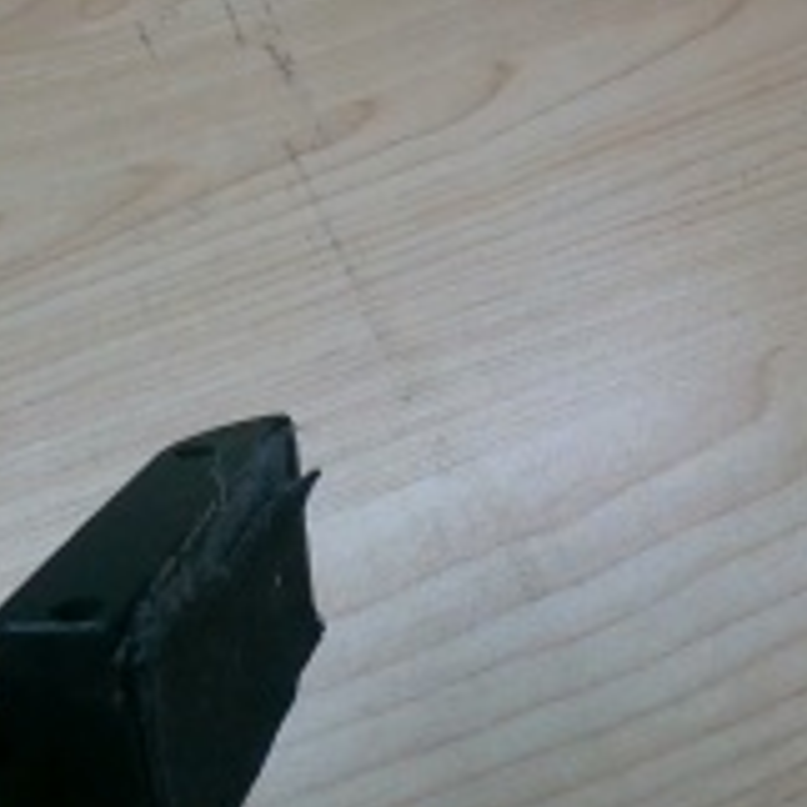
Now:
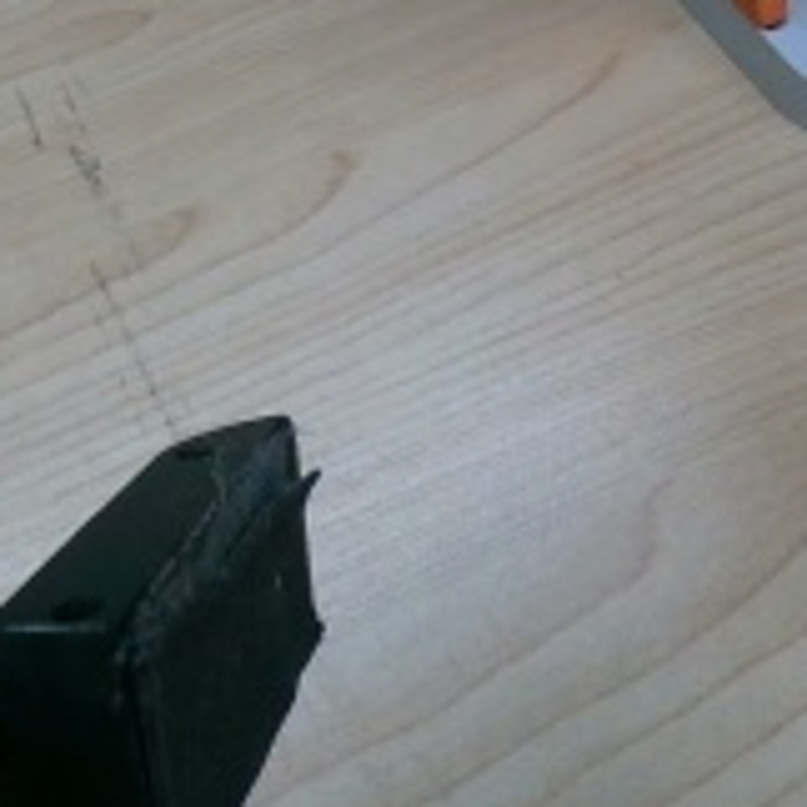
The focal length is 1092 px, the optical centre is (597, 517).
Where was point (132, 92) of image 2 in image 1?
[321, 2]
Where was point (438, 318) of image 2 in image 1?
[583, 201]
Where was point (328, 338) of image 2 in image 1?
[487, 211]
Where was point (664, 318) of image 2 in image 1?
[781, 214]
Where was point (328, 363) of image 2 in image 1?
[487, 231]
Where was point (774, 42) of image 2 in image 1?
out of view
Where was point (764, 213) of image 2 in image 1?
out of view
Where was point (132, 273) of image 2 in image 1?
[320, 149]
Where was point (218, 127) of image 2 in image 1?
[394, 35]
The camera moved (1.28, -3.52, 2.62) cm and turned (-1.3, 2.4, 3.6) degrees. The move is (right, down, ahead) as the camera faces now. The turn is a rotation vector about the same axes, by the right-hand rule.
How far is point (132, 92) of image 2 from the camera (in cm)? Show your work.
Same point in image 1: (321, 2)
Lens distortion: small
Without the rotation = (321, 2) rotated by (1.3, -2.4, -3.6) degrees = (235, -15)
Parallax in y = -15 - 92 = -107 px
Pixels from centre = -15 - 517 = -532 px
Depth = (focal length * move down - pixels from centre * move ahead) / parallax = (1092 * (-3.52) - (-532) * 2.62) / (-107) = (-3843.84 - (-1393.84)) / (-107) = -2450 / (-107) = 22.9 cm
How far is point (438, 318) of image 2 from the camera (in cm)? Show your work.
Same point in image 1: (583, 201)
Lens distortion: small
Without the rotation = (583, 201) rotated by (1.3, -2.4, -3.6) degrees = (516, 176)
Parallax in y = 176 - 318 = -142 px
Pixels from centre = 176 - 517 = -341 px
Depth = (focal length * move down - pixels from centre * move ahead) / parallax = (1092 * (-3.52) - (-341) * 2.62) / (-142) = (-3843.84 - (-893.42)) / (-142) = -2950.42 / (-142) = 20.8 cm
